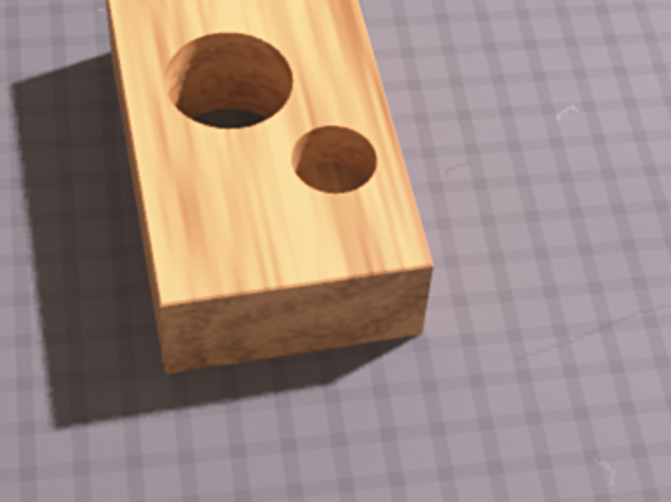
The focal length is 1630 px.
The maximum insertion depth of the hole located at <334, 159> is 1.4 centimetres.
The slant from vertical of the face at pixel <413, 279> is 0°.
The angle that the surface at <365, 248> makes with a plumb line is 90°.
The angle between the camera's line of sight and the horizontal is 55°.
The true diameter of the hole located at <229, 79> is 2.9 centimetres.
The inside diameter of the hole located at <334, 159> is 1.9 centimetres.
